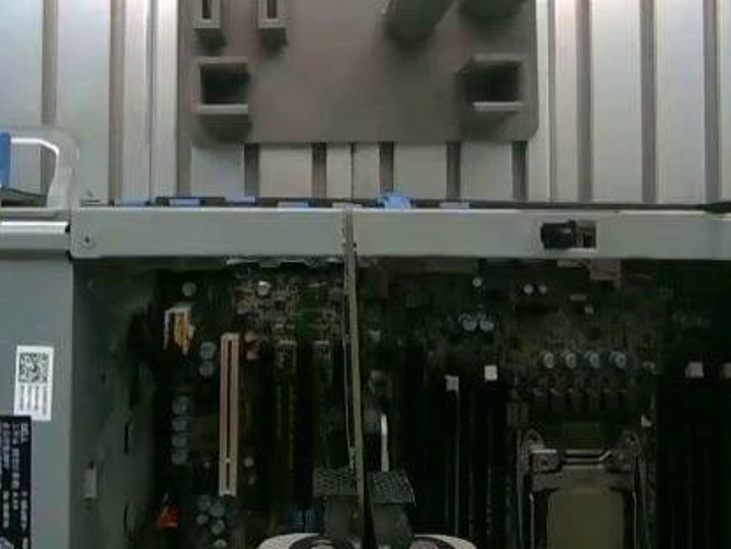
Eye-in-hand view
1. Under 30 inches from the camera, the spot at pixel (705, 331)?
Yes.
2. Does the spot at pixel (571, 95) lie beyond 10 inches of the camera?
Yes.
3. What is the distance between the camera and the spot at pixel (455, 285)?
Maybe 15.6 inches.
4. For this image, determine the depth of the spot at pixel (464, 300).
I'd say 15.7 inches.
